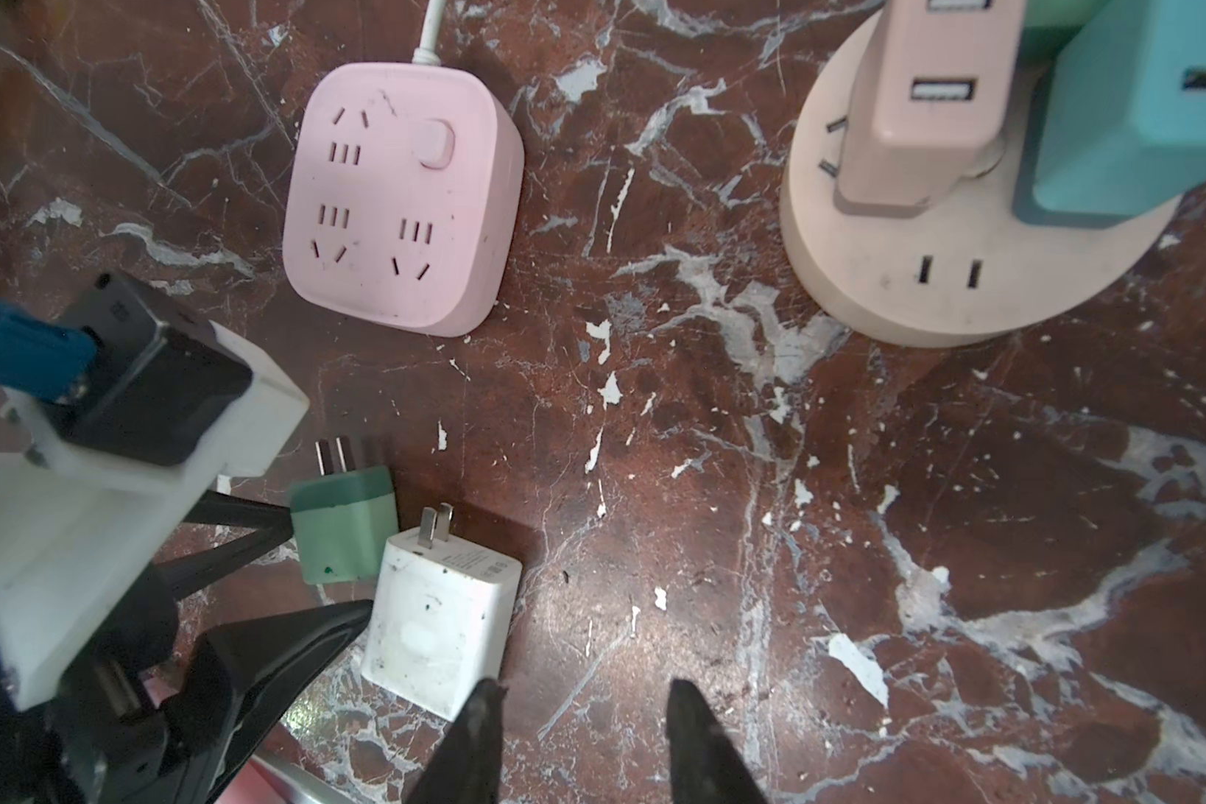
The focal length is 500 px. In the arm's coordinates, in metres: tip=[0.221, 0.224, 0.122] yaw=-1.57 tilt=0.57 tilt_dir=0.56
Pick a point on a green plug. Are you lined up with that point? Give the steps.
Green plug: at (344, 534)
Spot straight below the gripper: (664, 552)
Offset right in the image ≈ -0.135 m
Offset up in the image ≈ 0.004 m
Image right, in the arm's axes = (cos(yaw), sin(yaw)) = (cos(-1.57), sin(-1.57)) = (0.001, -1.000)
Image up, in the arm's axes = (-sin(yaw), cos(yaw)) = (1.000, 0.001)
Move = offset right × image right + offset up × image up = -0.135 × (0.001, -1.000) + 0.004 × (1.000, 0.001) = (0.004, 0.135) m
New position = tip + move = (0.221, 0.224) + (0.004, 0.135) = (0.225, 0.359) m
Length of the move = √(0.004² + 0.135²) = 0.135 m
Lined up (within 0.02 m)? 0.135 ≥ 0.02, so no
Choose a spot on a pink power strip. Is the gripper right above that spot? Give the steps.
Pink power strip: at (403, 202)
Spot straight below the gripper: (664, 552)
Offset right in the image ≈ -0.100 m
Offset up in the image ≈ 0.134 m
Image right, in the arm's axes = (cos(yaw), sin(yaw)) = (cos(-1.57), sin(-1.57)) = (0.001, -1.000)
Image up, in the arm's axes = (-sin(yaw), cos(yaw)) = (1.000, 0.001)
Move = offset right × image right + offset up × image up = -0.100 × (0.001, -1.000) + 0.134 × (1.000, 0.001) = (0.134, 0.100) m
New position = tip + move = (0.221, 0.224) + (0.134, 0.100) = (0.355, 0.324) m
Length of the move = √(0.134² + 0.100²) = 0.167 m
Lined up (within 0.02 m)? 0.167 ≥ 0.02, so no
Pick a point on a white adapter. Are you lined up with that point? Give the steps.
White adapter: at (439, 622)
Spot straight below the gripper: (664, 552)
Offset right in the image ≈ -0.084 m
Offset up in the image ≈ -0.024 m
Image right, in the arm's axes = (cos(yaw), sin(yaw)) = (cos(-1.57), sin(-1.57)) = (0.001, -1.000)
Image up, in the arm's axes = (-sin(yaw), cos(yaw)) = (1.000, 0.001)
Move = offset right × image right + offset up × image up = -0.084 × (0.001, -1.000) + (-0.024) × (1.000, 0.001) = (-0.024, 0.084) m
New position = tip + move = (0.221, 0.224) + (-0.024, 0.084) = (0.197, 0.308) m
Length of the move = √((-0.024)² + 0.084²) = 0.087 m
Lined up (within 0.02 m)? 0.087 ≥ 0.02, so no
